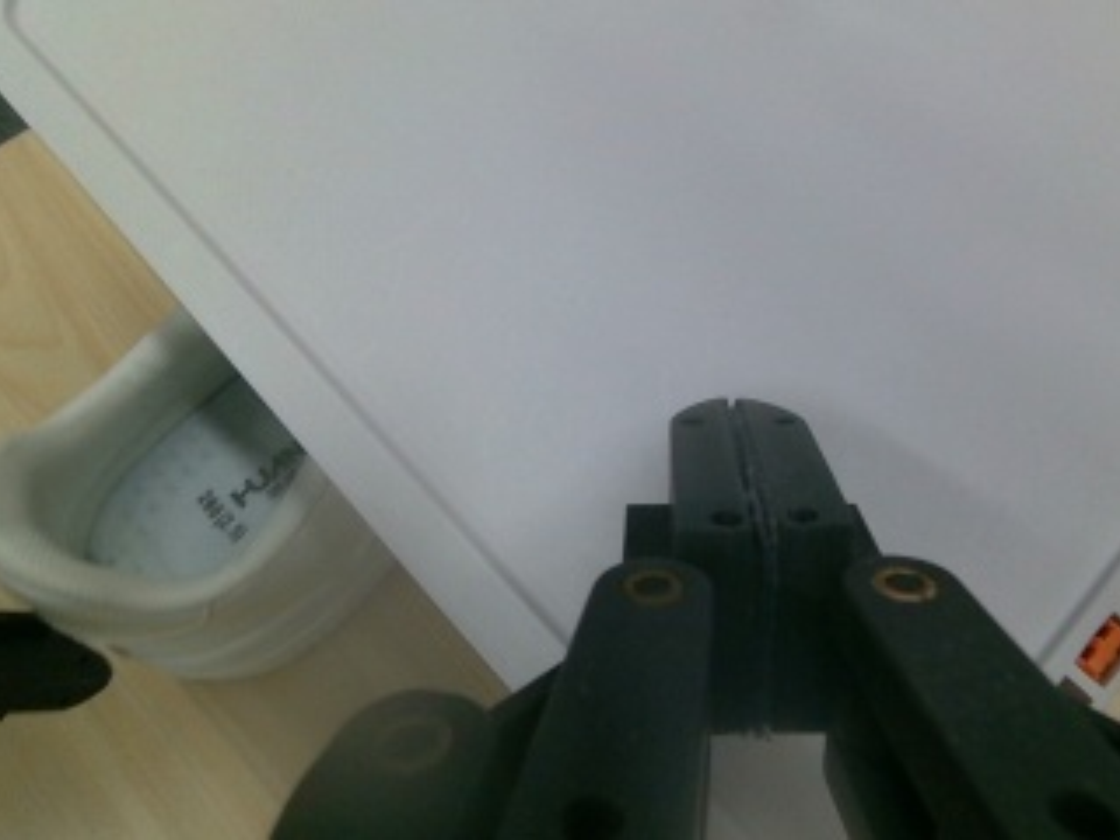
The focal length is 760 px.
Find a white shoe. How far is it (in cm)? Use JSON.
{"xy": [176, 537], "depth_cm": 24.0}
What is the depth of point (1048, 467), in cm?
11.9
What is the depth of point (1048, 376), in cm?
12.4
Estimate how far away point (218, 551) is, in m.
0.24
